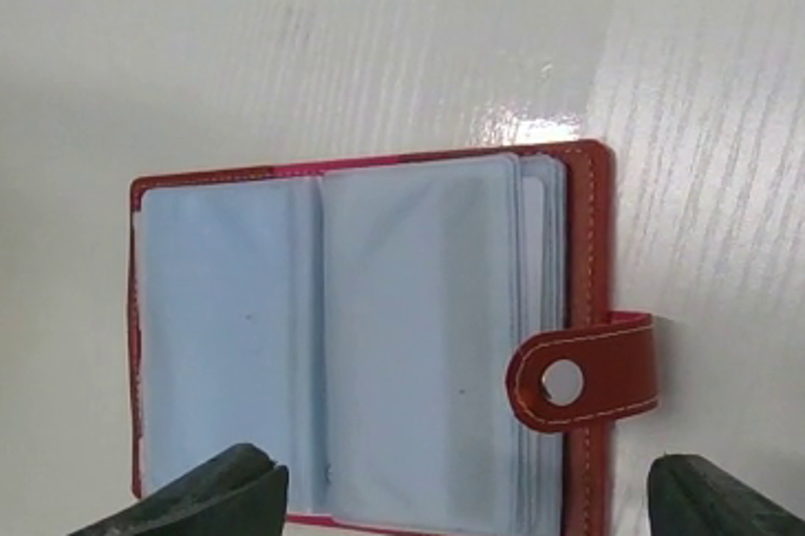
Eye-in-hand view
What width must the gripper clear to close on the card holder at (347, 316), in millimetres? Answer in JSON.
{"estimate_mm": 100}
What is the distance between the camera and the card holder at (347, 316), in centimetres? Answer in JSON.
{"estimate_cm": 23.7}
